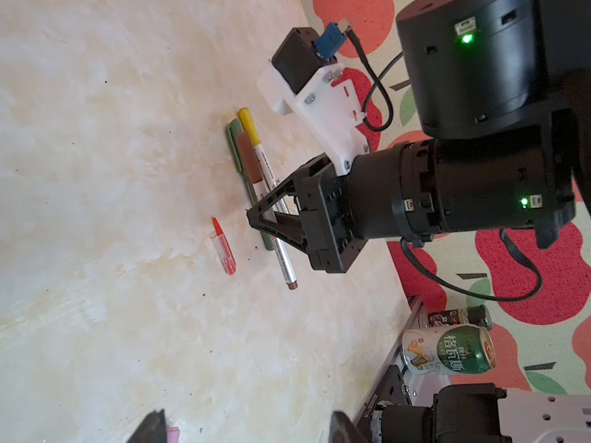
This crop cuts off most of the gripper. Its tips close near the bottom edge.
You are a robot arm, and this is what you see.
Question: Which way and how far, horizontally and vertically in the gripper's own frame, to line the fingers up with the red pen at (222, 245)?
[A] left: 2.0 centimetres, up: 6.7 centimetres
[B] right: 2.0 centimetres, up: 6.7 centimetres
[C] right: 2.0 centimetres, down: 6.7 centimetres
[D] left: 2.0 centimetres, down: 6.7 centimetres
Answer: [D]

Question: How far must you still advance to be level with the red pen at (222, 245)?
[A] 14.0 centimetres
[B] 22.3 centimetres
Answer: [B]

